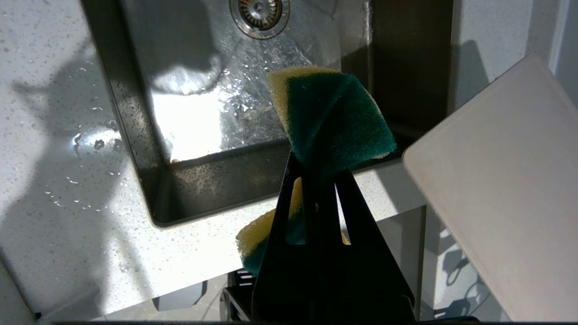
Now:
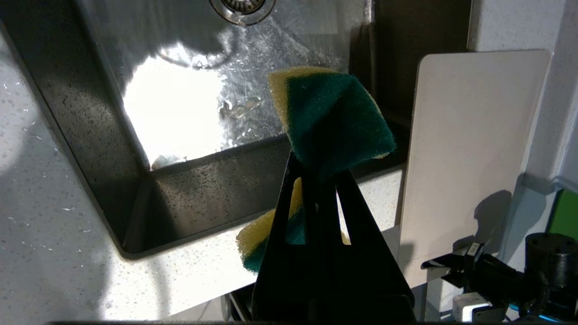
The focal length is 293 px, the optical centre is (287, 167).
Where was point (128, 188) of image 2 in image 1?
[155, 171]
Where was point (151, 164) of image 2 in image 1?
[171, 157]
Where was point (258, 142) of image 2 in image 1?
[267, 142]
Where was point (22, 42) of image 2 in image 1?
[97, 34]
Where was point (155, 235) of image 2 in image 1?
[179, 210]
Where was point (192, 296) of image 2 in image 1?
[209, 268]
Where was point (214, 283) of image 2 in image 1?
[229, 257]
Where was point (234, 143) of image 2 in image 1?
[246, 143]
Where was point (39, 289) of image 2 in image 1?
[81, 246]
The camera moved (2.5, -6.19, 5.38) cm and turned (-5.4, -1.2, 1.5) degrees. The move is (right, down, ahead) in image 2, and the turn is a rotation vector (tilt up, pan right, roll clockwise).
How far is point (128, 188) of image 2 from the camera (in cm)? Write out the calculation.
Match in image 1: (155, 171)
Lens distortion: small
Without the rotation = (155, 171) rotated by (5.4, 1.2, -1.5) degrees = (162, 147)
Disparity in y = 147 - 188 = -41 px
Pixels from centre = 147 - 167 = -20 px
Depth = (focal length * move down - pixels from centre * move ahead) / disparity = (293 * (-6.19) - (-20) * 5.38) / (-41) = (-1813.67 - (-107.6)) / (-41) = -1706.07 / (-41) = 41.6 cm
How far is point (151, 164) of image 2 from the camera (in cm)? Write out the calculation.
Match in image 1: (171, 157)
Lens distortion: small
Without the rotation = (171, 157) rotated by (5.4, 1.2, -1.5) degrees = (177, 132)
Disparity in y = 132 - 164 = -32 px
Pixels from centre = 132 - 167 = -35 px
Depth = (focal length * move down - pixels from centre * move ahead) / disparity = (293 * (-6.19) - (-35) * 5.38) / (-32) = (-1813.67 - (-188.3)) / (-32) = -1625.37 / (-32) = 50.8 cm
